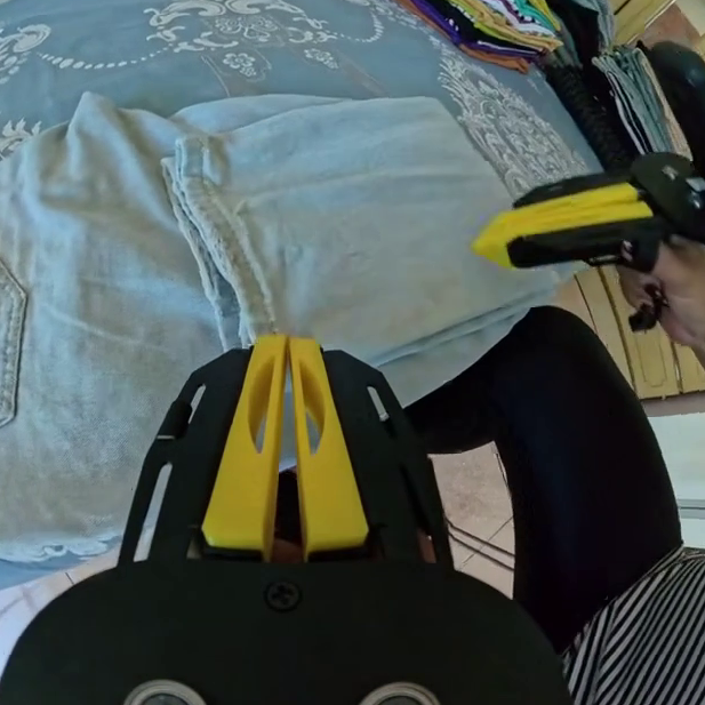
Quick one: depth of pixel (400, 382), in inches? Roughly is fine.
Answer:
12in.
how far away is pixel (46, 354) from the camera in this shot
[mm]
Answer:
174mm.
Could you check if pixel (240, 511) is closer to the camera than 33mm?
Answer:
No.
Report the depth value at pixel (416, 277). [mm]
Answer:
302mm.
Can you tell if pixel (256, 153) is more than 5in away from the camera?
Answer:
Yes.
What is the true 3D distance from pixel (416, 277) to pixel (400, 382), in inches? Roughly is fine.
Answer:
4in.
